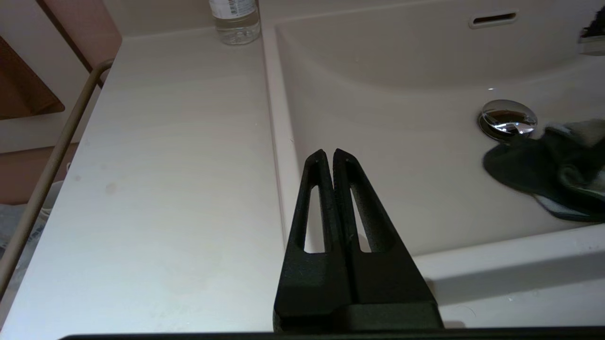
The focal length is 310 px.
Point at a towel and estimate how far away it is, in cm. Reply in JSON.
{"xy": [548, 170], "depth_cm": 34.0}
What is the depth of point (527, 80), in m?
0.45
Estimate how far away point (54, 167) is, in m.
0.38
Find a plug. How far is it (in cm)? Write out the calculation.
Position in the image: (508, 118)
Edges: (478, 126), (533, 112)
Apparent span = √((533 − 478)² + (126 − 112)²) = 57 px
True span ≈ 7.4 cm
Distance from the camera = focal length × true span ÷ apparent span = 310 × 7.4 ÷ 57 = 40.2 cm
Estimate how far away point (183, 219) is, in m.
0.28
